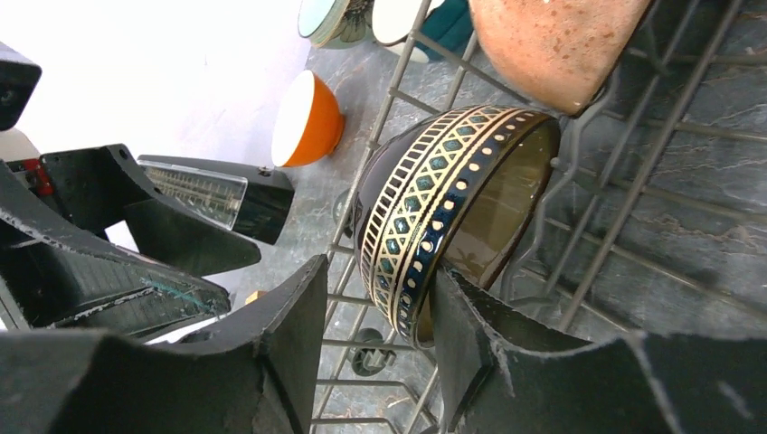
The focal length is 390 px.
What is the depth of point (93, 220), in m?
0.23
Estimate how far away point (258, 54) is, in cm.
69.4
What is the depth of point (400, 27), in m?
0.27
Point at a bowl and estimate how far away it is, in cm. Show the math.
Position in the image: (307, 133)
Edge pixels: (300, 165), (320, 79)
Size in pixels = sqrt((320 - 300)^2 + (165 - 79)^2) = 88 px
Physical size: about 9.8 cm
Depth = focal length * physical size / size in pixels = 390 * 9.8 / 88 = 43.4 cm
